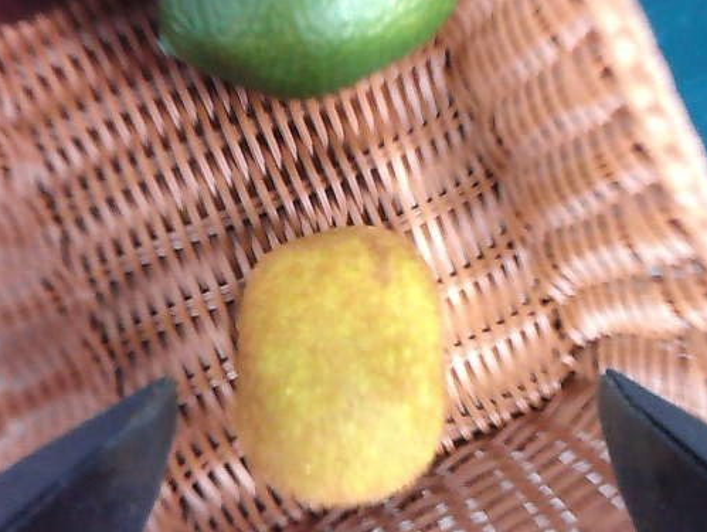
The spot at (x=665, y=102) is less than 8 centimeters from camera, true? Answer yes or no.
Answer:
no
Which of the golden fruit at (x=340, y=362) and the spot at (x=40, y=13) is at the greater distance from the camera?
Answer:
spot at (x=40, y=13)
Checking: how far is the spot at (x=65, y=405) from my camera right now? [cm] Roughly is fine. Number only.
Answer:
18
